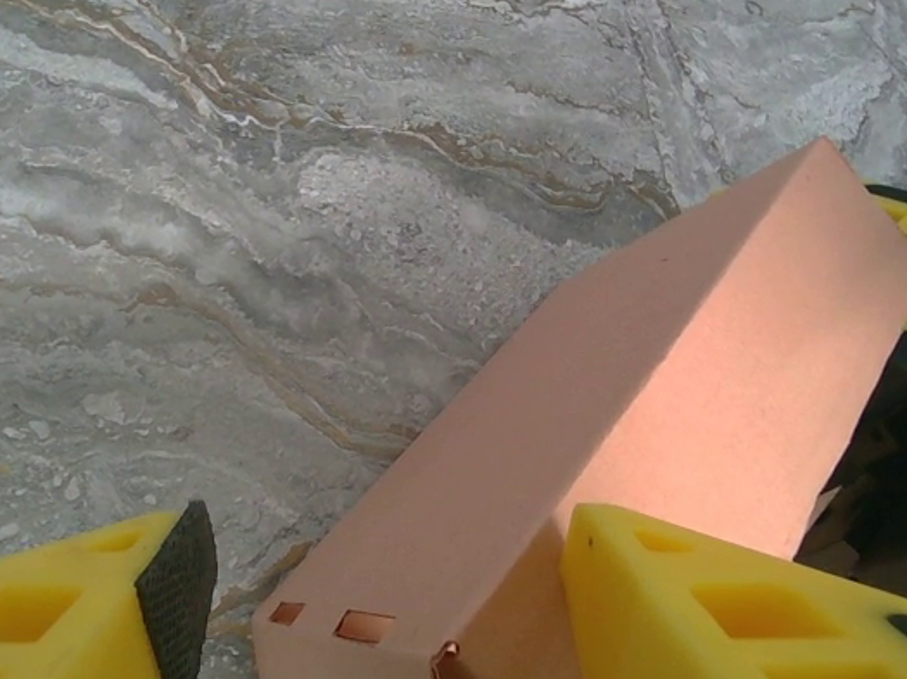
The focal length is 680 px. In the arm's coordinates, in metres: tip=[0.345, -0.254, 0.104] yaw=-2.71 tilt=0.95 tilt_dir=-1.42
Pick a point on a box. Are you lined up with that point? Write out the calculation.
Box: pixel (641, 448)
Where the gripper would land, going straight down: (251, 578)
Gap right in the image ~ 0.041 m
Gap up in the image ~ 0.015 m
Image right, in the arm's axes = (cos(yaw), sin(yaw)) = (cos(-2.71), sin(-2.71)) = (-0.908, -0.418)
Image up, in the arm's axes = (-sin(yaw), cos(yaw)) = (0.418, -0.908)
Move = gap right * image right + gap up * image up = 0.041 * (-0.908, -0.418) + 0.015 * (0.418, -0.908) = (-0.031, -0.031) m
Goal = tip + move = (0.345, -0.254) + (-0.031, -0.031) = (0.314, -0.285) m
Distance to move = sqrt((-0.031)**2 + (-0.031)**2) = 0.044 m
Lined up (within 0.02 m)? 0.044 >= 0.02, so no
